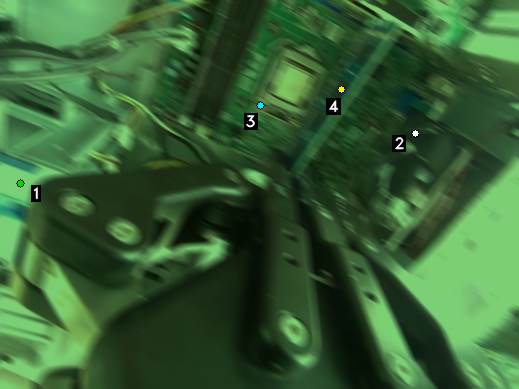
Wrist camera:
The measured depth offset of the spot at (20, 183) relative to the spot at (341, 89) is 5.2 centimeters.
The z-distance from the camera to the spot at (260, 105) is 32.3 centimeters.
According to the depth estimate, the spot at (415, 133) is 26.4 centimeters from the camera.
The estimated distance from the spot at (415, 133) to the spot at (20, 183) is 28.7 centimeters.
